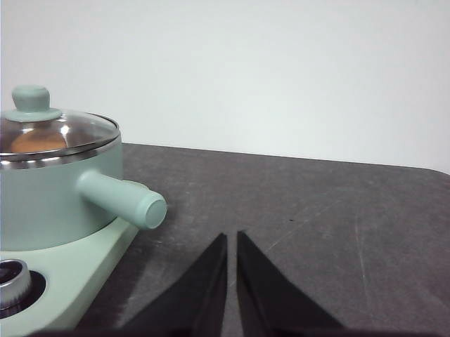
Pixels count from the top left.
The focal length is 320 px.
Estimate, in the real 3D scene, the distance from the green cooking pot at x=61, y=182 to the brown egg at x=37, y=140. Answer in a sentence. Measured point to point, the green cooking pot at x=61, y=182 and the brown egg at x=37, y=140 are 4.2 centimetres apart.
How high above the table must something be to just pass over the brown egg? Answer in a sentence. Measured up from the table, the highest point of the brown egg is at 15.6 centimetres.
